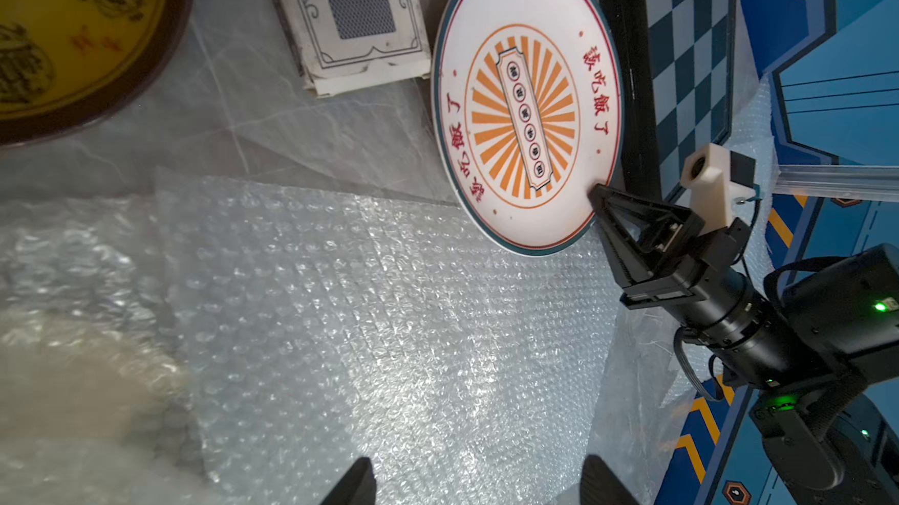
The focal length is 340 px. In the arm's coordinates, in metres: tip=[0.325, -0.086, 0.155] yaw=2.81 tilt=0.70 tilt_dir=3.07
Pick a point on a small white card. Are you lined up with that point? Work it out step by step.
Small white card: at (356, 32)
Spot straight below the gripper: (329, 315)
Error right in the image: about 0.022 m
Error up in the image: about 0.130 m
Image right, in the arm's axes = (cos(yaw), sin(yaw)) = (cos(2.81), sin(2.81)) = (-0.946, 0.326)
Image up, in the arm's axes = (-sin(yaw), cos(yaw)) = (-0.326, -0.946)
Move = error right * image right + error up * image up = 0.022 * (-0.946, 0.326) + 0.130 * (-0.326, -0.946) = (-0.063, -0.116) m
Target = tip + move = (0.325, -0.086) + (-0.063, -0.116) = (0.262, -0.202) m
Length of the move = sqrt((-0.063)^2 + (-0.116)^2) = 0.132 m
Lined up (within 0.02 m)? 0.132 >= 0.02, so no
